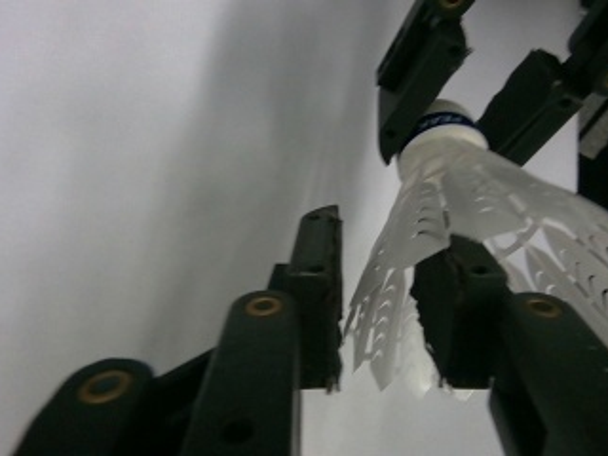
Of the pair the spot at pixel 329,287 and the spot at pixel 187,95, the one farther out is the spot at pixel 187,95.
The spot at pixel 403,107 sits 106 millimeters from the camera.
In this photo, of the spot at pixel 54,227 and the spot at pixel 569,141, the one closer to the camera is the spot at pixel 54,227.
